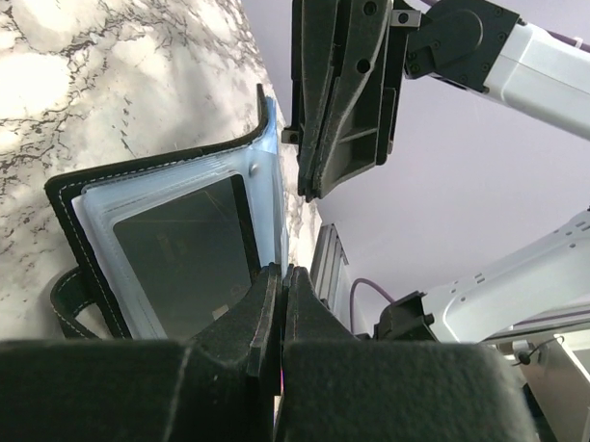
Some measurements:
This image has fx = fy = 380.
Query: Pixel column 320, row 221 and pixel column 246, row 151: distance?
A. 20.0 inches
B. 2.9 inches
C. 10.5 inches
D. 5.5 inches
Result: A. 20.0 inches
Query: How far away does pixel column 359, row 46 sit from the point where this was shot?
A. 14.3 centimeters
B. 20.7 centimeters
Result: B. 20.7 centimeters
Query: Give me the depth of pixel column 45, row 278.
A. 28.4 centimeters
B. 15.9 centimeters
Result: B. 15.9 centimeters
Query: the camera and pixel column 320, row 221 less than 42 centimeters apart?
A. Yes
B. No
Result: B. No
